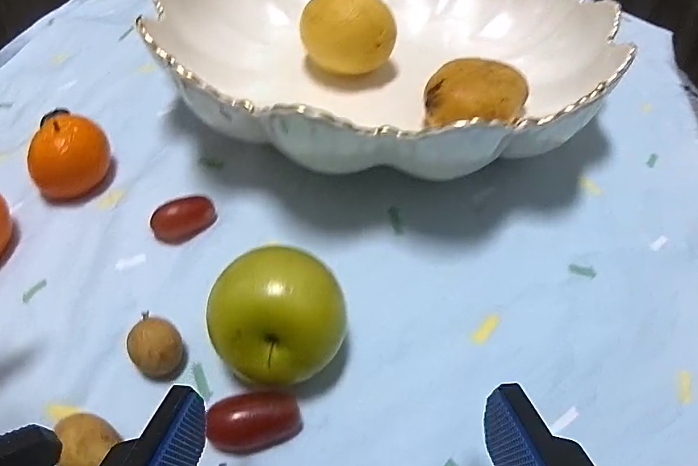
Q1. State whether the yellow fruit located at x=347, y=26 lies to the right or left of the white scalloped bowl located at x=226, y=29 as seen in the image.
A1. right

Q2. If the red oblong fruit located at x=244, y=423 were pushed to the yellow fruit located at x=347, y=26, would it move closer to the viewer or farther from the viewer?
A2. farther

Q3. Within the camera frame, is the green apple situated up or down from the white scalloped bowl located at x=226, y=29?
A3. down

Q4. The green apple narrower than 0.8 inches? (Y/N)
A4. N

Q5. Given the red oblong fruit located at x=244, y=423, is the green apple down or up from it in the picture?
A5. up

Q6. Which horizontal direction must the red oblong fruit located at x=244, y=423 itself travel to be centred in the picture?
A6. right

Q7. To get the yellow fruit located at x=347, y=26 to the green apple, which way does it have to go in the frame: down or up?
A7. down

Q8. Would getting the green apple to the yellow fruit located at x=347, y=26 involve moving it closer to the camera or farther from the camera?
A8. farther

